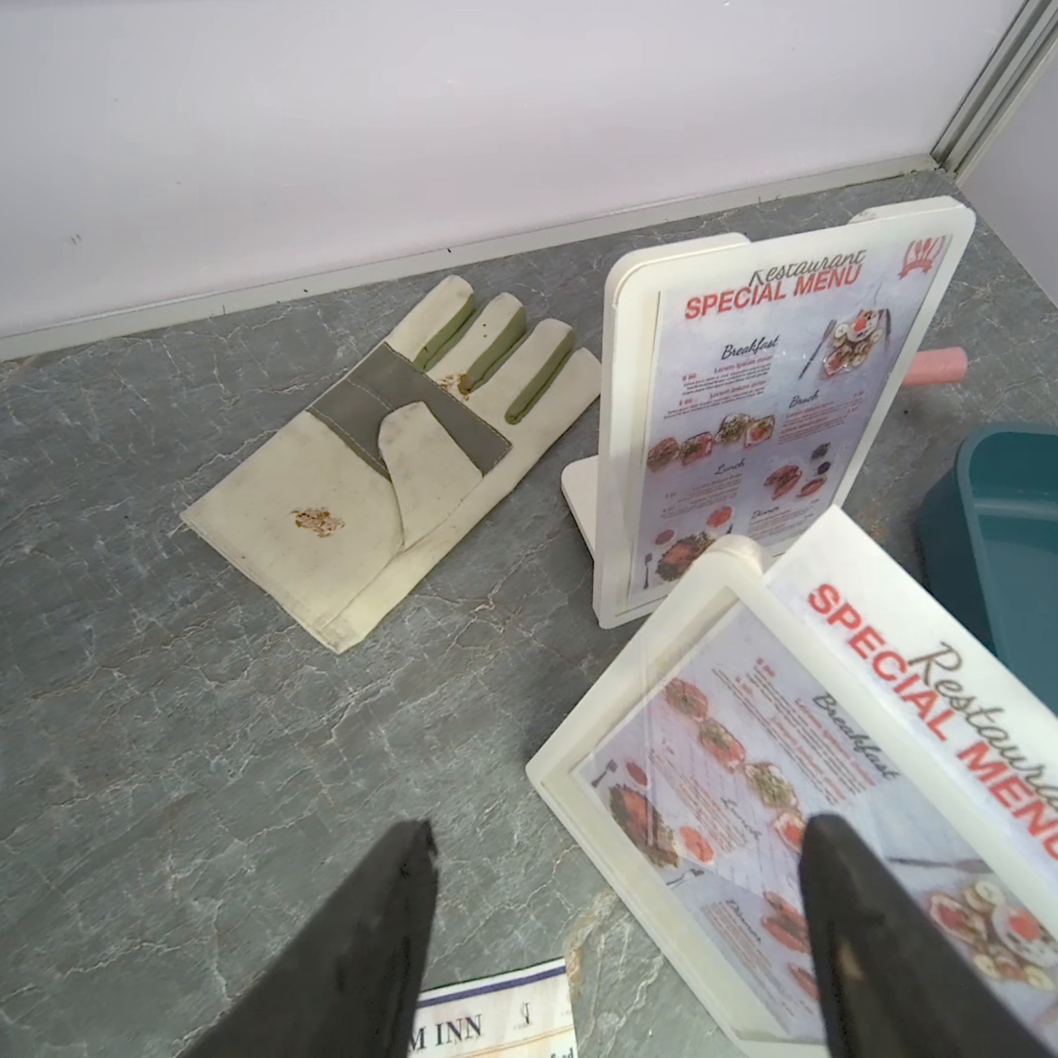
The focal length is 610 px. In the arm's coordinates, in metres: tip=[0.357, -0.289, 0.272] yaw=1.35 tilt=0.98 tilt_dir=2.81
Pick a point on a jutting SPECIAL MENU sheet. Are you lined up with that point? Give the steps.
Jutting SPECIAL MENU sheet: pixel (949, 745)
Going straight down, the gripper lands at: (524, 861)
Offset right in the picture ≈ 0.084 m
Offset up in the picture ≈ 0.021 m
Picture right, in the arm's axes = (cos(yaw), sin(yaw)) = (cos(1.35), sin(1.35)) = (0.219, 0.976)
Picture up, in the arm's axes = (-sin(yaw), cos(yaw)) = (-0.976, 0.219)
Move = offset right · picture right + offset up · picture up = 0.084 · (0.219, 0.976) + 0.021 · (-0.976, 0.219) = (-0.002, 0.087) m
Target = tip + move = (0.357, -0.289) + (-0.002, 0.087) = (0.355, -0.202) m
Distance to move = √((-0.002)² + 0.087²) = 0.087 m
Lined up (within 0.02 m)? 0.087 ≥ 0.02, so no
